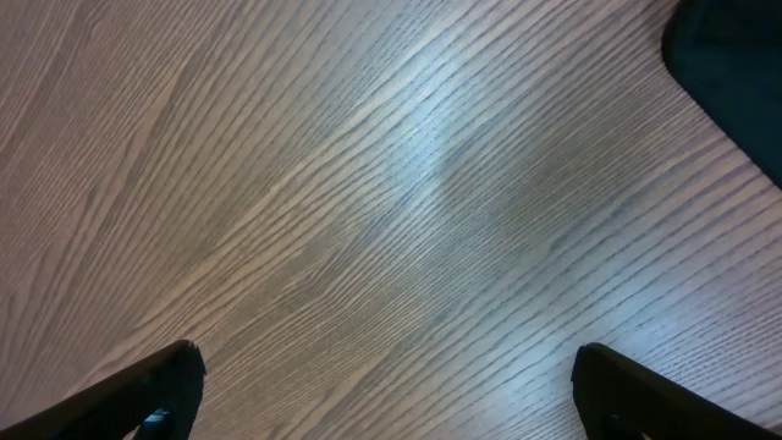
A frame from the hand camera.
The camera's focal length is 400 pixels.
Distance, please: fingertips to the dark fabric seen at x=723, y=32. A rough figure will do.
26 centimeters, roughly.
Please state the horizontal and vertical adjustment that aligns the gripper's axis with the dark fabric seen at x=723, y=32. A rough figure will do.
Shift 18 centimeters to the right and 7 centimeters up.
